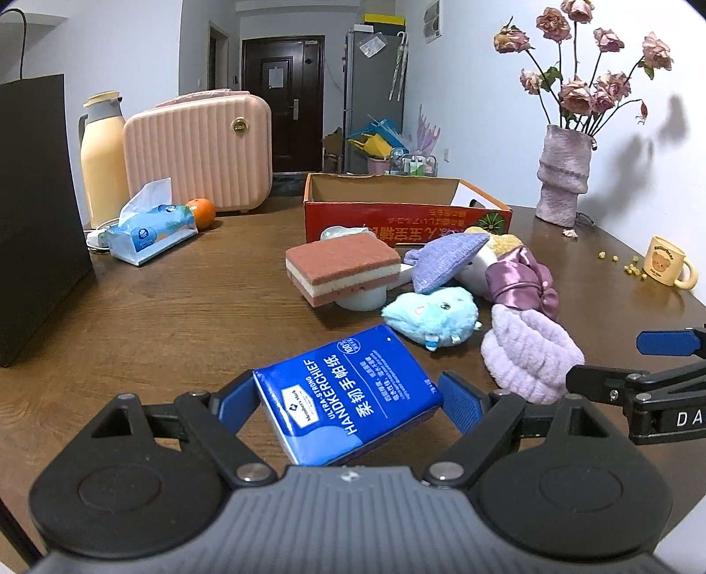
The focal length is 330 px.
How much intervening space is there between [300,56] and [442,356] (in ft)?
16.393

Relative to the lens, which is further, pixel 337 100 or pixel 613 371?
pixel 337 100

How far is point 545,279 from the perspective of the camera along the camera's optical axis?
0.994ft

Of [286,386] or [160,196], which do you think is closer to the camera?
[286,386]

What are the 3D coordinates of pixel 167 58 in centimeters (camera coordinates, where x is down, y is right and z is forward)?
(-196.9, -152.6, 189.2)

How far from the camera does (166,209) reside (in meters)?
0.481

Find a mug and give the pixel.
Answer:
(666, 263)

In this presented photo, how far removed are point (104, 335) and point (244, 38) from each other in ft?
16.601

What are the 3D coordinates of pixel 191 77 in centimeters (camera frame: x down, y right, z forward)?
(-200.0, -146.4, 227.6)

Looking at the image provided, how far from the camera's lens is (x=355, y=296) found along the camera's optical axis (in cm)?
33.5

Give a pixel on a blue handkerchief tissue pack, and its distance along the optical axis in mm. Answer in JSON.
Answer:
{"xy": [349, 398], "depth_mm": 132}

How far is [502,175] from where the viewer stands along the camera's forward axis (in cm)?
130.7

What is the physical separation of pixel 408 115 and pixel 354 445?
3.123m

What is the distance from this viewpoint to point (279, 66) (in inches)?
150.84

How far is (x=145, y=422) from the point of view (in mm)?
73

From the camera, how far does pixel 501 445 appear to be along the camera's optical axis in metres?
0.073

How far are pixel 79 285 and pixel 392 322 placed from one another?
463 mm

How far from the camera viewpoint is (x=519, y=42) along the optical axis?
0.392m

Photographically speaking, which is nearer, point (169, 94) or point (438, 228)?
point (438, 228)
